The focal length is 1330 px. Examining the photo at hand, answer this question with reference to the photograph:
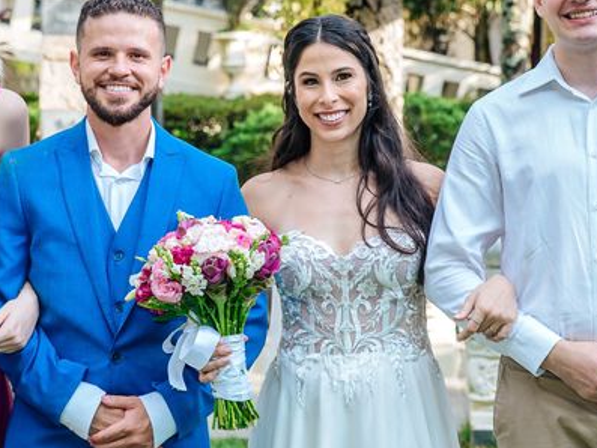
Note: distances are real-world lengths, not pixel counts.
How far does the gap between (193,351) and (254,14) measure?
812 inches

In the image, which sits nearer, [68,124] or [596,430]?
[596,430]

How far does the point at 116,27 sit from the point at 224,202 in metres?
0.54

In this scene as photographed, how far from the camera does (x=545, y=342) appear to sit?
333 cm

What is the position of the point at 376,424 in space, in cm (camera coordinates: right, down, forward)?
(22, 55, 368)

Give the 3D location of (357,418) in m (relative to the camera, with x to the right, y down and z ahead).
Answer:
(0.16, 0.54, 3.70)

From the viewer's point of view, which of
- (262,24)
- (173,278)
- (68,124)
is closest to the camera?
(173,278)

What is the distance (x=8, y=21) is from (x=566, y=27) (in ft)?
63.8

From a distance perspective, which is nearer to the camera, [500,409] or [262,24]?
[500,409]

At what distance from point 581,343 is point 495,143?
22.2 inches

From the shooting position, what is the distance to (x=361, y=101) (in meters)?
3.83

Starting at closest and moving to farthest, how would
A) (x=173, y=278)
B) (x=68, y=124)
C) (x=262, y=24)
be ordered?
(x=173, y=278) → (x=68, y=124) → (x=262, y=24)

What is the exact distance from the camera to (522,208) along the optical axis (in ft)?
11.3

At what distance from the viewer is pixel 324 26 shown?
3.83 meters

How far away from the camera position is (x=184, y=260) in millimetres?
3143

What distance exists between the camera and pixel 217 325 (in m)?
3.30

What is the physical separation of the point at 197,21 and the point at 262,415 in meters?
19.0

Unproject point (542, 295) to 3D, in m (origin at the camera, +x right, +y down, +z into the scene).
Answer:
(0.62, 0.18, 3.42)

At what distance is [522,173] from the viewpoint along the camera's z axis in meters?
3.43

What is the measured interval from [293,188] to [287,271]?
289 millimetres

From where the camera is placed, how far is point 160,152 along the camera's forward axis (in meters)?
3.50

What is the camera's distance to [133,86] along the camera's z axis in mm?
3402
